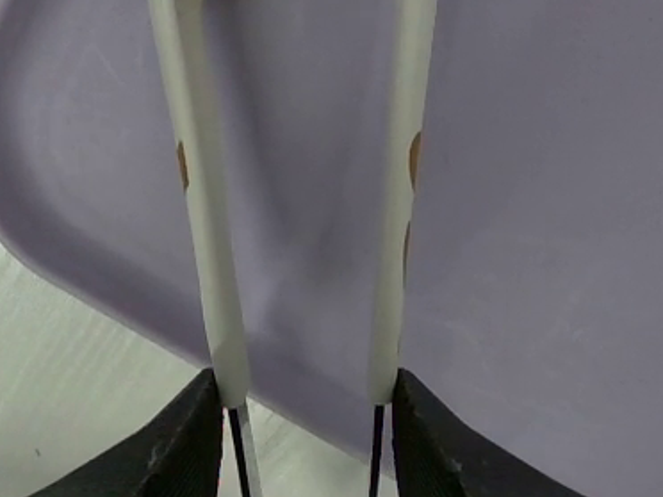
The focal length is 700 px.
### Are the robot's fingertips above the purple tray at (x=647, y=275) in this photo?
no

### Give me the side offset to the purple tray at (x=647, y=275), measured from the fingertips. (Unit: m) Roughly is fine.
right 0.08m

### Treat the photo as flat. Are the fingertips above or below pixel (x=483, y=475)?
above

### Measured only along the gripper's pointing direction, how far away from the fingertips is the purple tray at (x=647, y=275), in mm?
about 29mm

